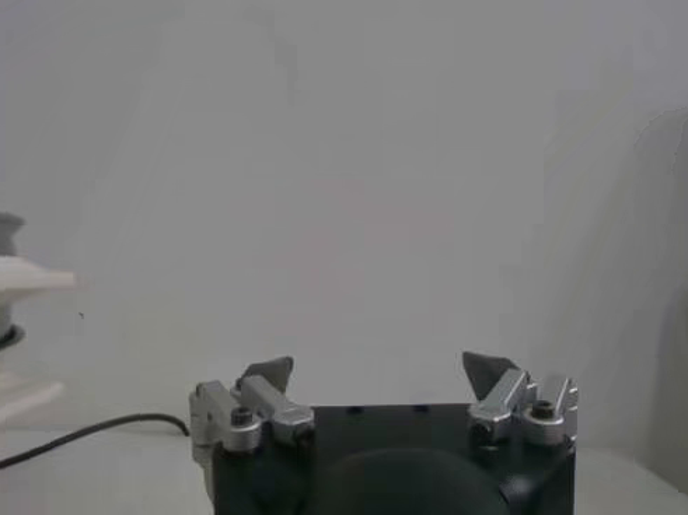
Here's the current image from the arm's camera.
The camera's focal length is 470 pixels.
**I'd like the distance from the camera to the spot at (631, 365). (in inches) No need to be exact.**
Depth: 23 in.

**depth of the spot at (297, 123)
(in inches) No need to be exact.**
Depth: 21 in.

**Is the spot at (632, 346) farther from the camera than the spot at (379, 438), or is it the other way around?**
The spot at (632, 346) sits farther back.

**Is distance camera to the spot at (304, 206) smaller than 45 in? (Y/N)**
Y.

**At what distance from the camera does the spot at (585, 144) appear? (in inches) No need to be exact.**
Around 22 in.

**Quick one: depth of the spot at (138, 199)? (in inches) No need to be exact.**
21 in.

